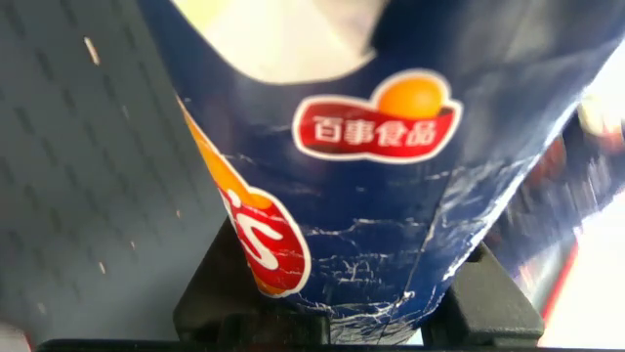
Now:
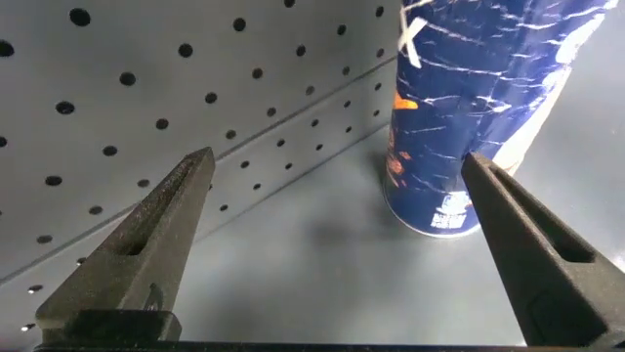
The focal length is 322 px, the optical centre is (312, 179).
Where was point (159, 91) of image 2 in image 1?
[154, 152]
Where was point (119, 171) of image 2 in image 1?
[125, 197]
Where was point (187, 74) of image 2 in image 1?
[169, 143]
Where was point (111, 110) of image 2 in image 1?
[129, 163]
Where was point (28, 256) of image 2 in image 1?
[63, 254]
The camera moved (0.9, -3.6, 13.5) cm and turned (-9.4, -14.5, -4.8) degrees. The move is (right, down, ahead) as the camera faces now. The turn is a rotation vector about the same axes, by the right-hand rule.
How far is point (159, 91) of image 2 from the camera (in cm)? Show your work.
Same point in image 1: (154, 152)
Lens distortion: small
Corrected for the turn = (154, 152) rotated by (9.4, 14.5, 4.8) degrees = (247, 93)
Disparity in x = 247 − 159 = 88 px
Pixels from centre = 247 − 312 = -65 px
Depth = (focal length × move right − pixels from centre × move ahead) / disparity = (322 × 0.9 − (-65) × 13.5) / 88 = (289.8 − (-877.5)) / 88 = 1167.3 / 88 = 13.3 cm
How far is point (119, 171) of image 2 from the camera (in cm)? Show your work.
Same point in image 1: (125, 197)
Lens distortion: small
Corrected for the turn = (125, 197) rotated by (9.4, 14.5, 4.8) degrees = (222, 134)
Disparity in x = 222 − 119 = 103 px
Pixels from centre = 222 − 312 = -90 px
Depth = (focal length × move right − pixels from centre × move ahead) / disparity = (322 × 0.9 − (-90) × 13.5) / 103 = (289.8 − (-1215)) / 103 = 1504.8 / 103 = 14.6 cm
